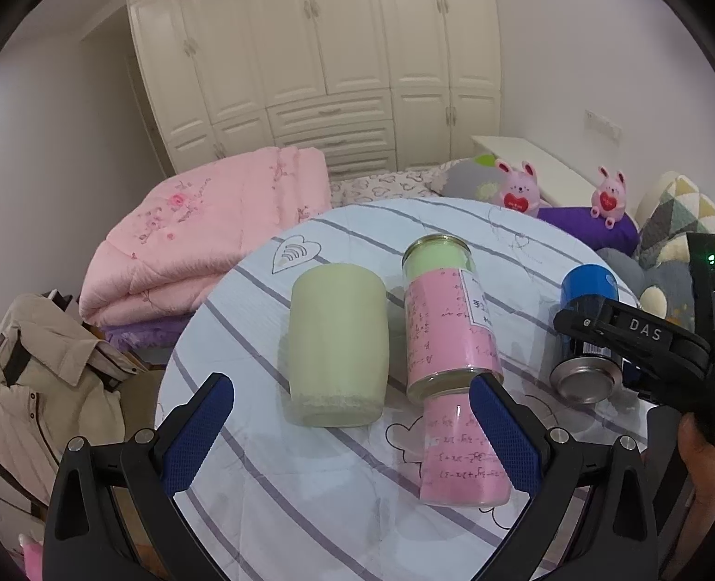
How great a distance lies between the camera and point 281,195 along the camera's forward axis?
94.1 centimetres

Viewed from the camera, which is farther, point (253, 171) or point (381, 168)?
point (381, 168)

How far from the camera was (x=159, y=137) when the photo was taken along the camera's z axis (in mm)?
2466

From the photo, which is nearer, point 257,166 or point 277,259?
point 277,259

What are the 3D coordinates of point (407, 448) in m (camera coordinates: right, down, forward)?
(0.037, 0.112, 0.180)

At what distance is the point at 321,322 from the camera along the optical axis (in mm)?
187

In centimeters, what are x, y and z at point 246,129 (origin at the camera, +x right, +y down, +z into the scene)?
(-72.7, -107.0, 156.3)

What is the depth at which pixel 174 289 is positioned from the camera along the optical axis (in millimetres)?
722

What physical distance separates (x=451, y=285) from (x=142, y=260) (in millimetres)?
856

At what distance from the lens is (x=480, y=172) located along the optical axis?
1089 mm

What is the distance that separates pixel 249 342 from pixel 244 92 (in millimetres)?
1828

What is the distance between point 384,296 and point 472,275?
7.2 cm

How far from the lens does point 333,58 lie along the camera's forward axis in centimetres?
130.0

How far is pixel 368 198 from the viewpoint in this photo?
1308mm

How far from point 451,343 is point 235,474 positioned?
18.6 cm

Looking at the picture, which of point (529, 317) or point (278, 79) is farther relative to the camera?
point (278, 79)

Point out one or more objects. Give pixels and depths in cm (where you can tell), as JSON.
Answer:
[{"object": "pink quilt", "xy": [203, 229], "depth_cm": 75.8}, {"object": "pale green cup", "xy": [334, 343], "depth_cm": 17.9}, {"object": "round striped table", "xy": [309, 521], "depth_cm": 14.5}, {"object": "pink cup", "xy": [467, 451], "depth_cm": 12.6}, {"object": "beige jacket", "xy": [45, 373]}]

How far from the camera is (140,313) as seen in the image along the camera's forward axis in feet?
2.410
